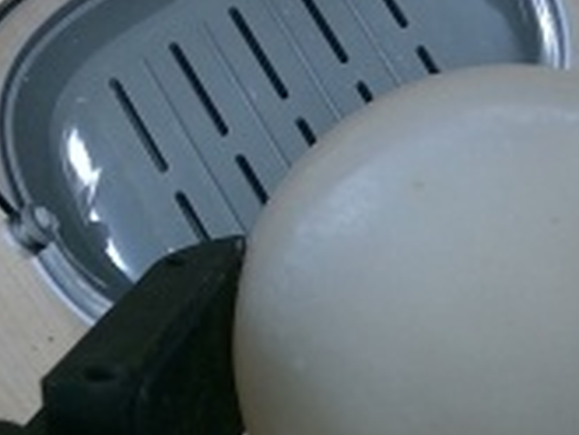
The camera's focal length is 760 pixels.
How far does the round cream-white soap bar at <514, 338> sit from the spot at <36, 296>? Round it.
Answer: I'd say 7 inches.
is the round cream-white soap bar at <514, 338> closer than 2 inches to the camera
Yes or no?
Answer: no
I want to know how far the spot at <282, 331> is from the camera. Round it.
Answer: Roughly 3 inches.
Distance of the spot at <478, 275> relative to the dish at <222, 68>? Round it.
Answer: Around 6 inches.
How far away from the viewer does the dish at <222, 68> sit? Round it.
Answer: The camera is 8 inches from the dish at <222, 68>.
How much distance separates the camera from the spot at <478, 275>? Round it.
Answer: The spot at <478, 275> sits about 3 inches away.
